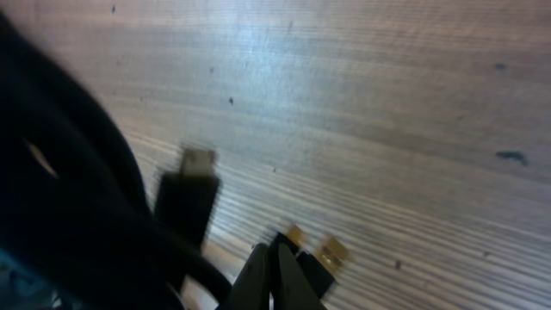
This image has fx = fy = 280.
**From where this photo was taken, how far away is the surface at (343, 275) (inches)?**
Around 10.3 in

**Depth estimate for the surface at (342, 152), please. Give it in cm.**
Around 24.8 cm

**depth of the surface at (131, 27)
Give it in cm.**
Around 35.6 cm

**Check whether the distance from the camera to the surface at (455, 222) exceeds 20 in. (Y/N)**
N

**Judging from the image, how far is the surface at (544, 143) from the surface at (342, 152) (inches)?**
Around 5.3 in

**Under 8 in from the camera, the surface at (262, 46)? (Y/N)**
N

